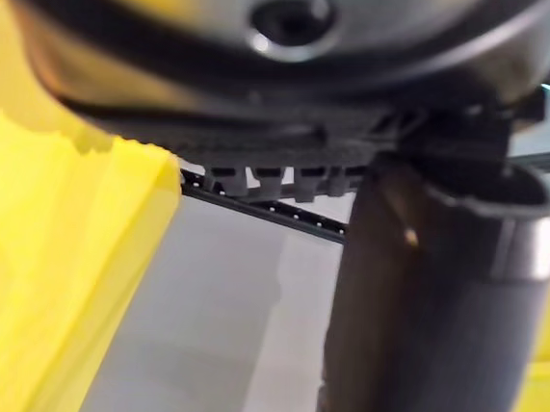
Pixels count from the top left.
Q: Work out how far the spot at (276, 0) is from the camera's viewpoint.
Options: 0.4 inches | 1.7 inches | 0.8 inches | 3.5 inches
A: 1.7 inches
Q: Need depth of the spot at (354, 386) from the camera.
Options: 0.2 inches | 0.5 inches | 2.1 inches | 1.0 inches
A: 2.1 inches
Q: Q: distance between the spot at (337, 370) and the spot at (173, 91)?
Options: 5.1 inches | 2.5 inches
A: 2.5 inches
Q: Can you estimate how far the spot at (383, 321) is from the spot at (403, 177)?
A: 1.0 inches
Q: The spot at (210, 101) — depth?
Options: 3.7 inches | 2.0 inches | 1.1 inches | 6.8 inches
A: 2.0 inches
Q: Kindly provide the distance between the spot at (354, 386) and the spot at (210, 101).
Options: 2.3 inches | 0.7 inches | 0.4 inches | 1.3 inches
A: 2.3 inches
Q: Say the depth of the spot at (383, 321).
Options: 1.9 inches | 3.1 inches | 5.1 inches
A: 1.9 inches
